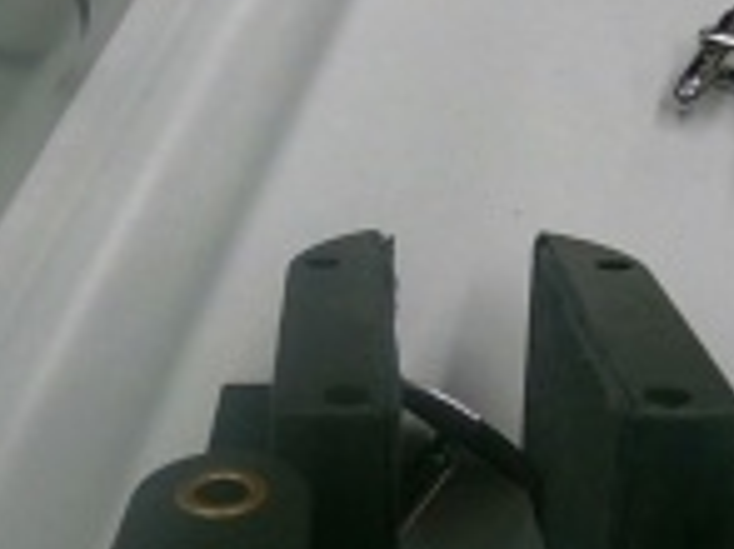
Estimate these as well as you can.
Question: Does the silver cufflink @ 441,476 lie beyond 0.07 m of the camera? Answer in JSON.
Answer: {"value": true}

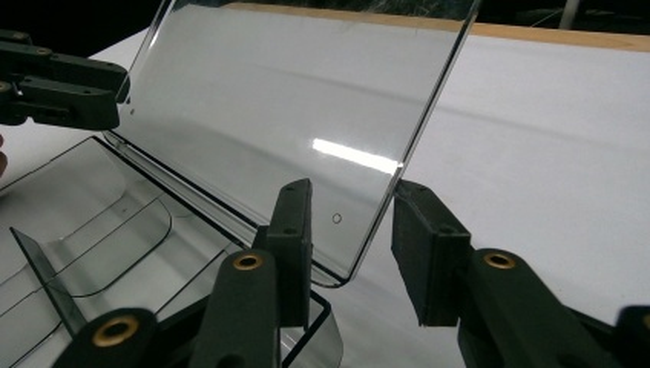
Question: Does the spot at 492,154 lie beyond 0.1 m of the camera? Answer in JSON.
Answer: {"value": true}

